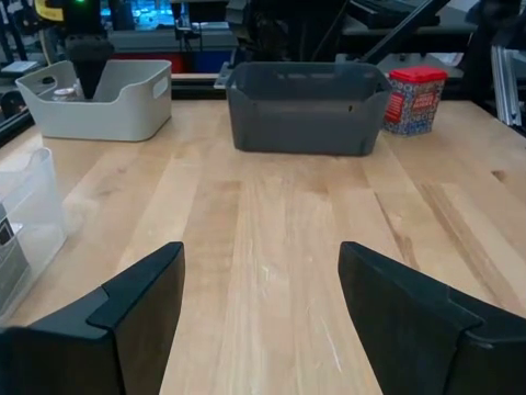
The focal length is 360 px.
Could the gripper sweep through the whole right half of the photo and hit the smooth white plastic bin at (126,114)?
no
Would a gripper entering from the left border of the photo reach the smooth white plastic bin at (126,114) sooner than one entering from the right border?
yes
